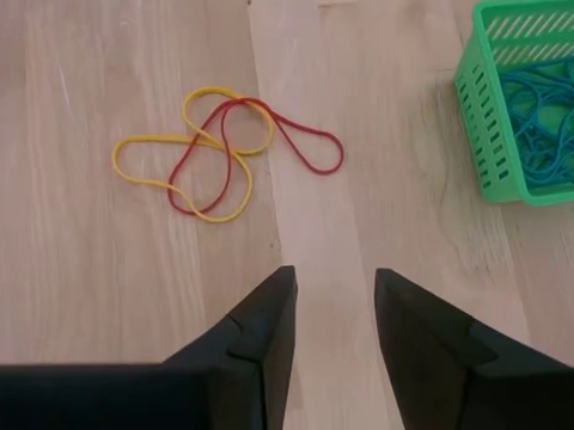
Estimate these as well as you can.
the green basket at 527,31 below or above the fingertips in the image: Above.
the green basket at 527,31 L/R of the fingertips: Right.
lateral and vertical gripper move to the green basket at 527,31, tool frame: 12 centimetres right, 8 centimetres up.
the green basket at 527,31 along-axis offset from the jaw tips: 15 centimetres.
